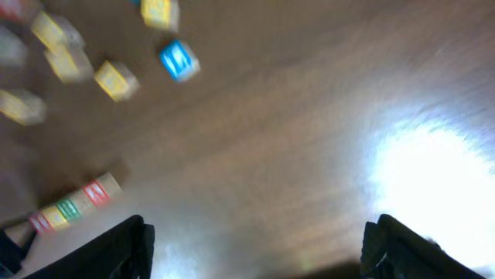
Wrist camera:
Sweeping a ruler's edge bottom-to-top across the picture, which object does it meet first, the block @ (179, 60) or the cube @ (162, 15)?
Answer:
the block
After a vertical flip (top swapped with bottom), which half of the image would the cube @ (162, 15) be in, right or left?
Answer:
left
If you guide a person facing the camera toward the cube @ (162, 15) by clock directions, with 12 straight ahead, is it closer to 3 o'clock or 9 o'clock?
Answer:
3 o'clock
